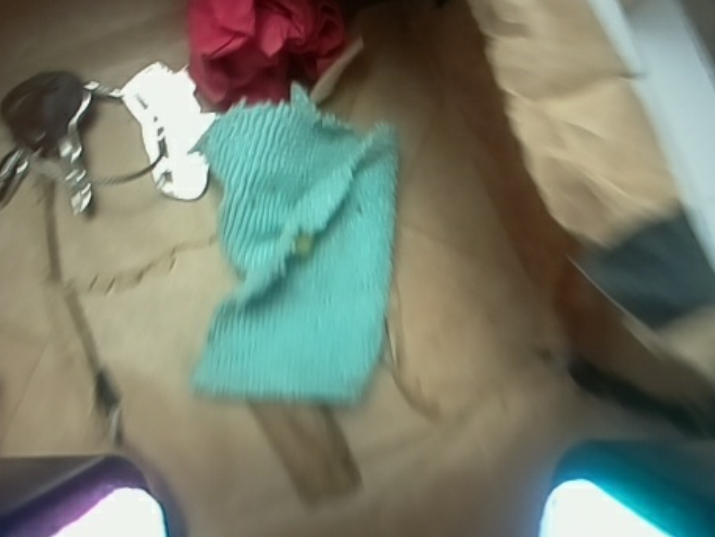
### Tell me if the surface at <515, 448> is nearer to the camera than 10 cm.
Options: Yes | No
No

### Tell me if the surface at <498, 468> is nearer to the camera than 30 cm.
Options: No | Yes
Yes

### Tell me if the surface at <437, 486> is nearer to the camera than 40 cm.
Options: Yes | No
Yes

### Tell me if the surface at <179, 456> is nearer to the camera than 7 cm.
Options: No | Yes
No

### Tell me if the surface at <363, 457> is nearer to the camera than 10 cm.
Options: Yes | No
No

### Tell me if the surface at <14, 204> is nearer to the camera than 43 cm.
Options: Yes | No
Yes

